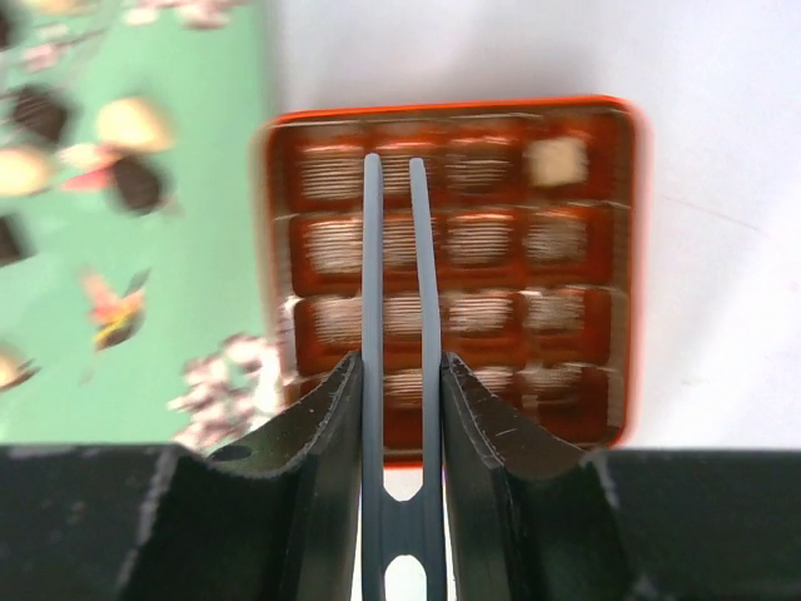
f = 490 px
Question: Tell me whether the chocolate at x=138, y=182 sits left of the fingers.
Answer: yes

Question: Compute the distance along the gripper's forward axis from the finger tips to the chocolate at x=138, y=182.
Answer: 13.9 cm

